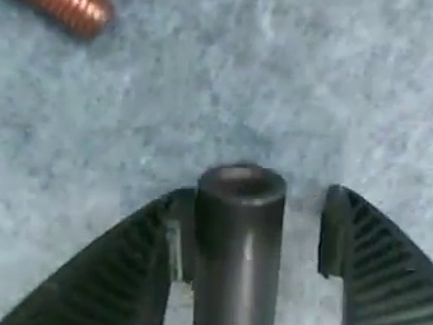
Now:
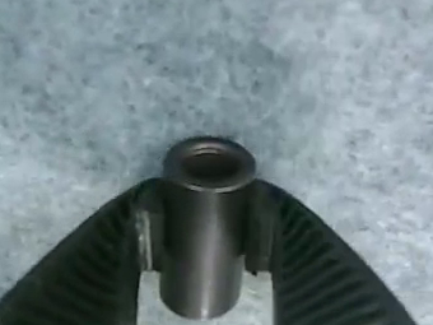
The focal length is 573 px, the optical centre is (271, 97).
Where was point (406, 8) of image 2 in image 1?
[368, 91]
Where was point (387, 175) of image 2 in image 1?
hidden
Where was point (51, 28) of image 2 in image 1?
[59, 114]
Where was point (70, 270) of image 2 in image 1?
on the gripper
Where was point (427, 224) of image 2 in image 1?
hidden
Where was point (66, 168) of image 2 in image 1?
[62, 249]
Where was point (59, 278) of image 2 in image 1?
on the gripper
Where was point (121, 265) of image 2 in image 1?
on the gripper
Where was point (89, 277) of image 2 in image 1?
on the gripper
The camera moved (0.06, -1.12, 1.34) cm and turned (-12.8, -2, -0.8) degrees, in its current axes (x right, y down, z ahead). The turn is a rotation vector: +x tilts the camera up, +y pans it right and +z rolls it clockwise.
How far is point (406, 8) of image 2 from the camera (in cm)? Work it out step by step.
Same point in image 1: (368, 91)
Lens distortion: small
Without the rotation = (368, 91) rotated by (12.8, 2, 0.8) degrees = (393, -38)
Disparity in y = -38 - 8 = -46 px
Pixels from centre = -38 - 97 = -135 px
Depth = (focal length * move down - pixels from centre * move ahead) / disparity = (573 * (-1.12) - (-135) * 1.34) / (-46) = (-641.76 - (-180.9)) / (-46) = -460.86 / (-46) = 10.0 cm
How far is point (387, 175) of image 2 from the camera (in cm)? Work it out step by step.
Same point in image 1: hidden, so can't triangulate
Depth ~ 11.8 cm
